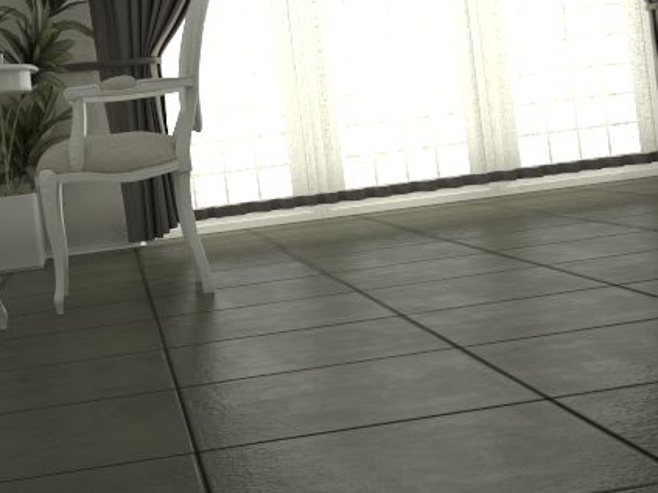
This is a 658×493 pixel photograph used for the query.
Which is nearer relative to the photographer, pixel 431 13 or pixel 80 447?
pixel 80 447

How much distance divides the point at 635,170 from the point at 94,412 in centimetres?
550

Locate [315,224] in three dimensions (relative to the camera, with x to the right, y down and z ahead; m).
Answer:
(-0.07, -0.11, 7.15)

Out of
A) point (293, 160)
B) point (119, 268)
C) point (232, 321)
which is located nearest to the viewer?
point (232, 321)

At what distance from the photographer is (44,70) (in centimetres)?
635

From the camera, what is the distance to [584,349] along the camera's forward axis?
112 inches

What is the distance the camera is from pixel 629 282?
3718 millimetres

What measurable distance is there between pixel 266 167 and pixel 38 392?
13.4 feet

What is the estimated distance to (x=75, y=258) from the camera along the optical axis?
6.76 meters

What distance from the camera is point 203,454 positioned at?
2.30 meters

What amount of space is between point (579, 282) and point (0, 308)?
1.76 metres

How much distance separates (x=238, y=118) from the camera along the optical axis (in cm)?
712

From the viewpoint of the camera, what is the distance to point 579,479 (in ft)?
6.24

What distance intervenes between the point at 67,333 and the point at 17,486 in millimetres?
1803

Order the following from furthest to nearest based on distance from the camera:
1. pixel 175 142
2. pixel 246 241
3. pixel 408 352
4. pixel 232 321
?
pixel 246 241 > pixel 175 142 > pixel 232 321 > pixel 408 352

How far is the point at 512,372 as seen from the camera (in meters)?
2.69

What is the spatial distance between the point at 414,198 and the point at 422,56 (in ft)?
2.74

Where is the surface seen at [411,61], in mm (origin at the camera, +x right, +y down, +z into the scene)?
(434, -972, 7175)

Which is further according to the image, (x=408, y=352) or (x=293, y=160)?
(x=293, y=160)

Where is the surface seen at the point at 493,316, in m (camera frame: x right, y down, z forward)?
(0.40, 0.17, 3.40)

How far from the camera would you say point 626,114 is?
7.45 meters

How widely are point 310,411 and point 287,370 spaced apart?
45cm

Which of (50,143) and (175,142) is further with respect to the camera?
(50,143)
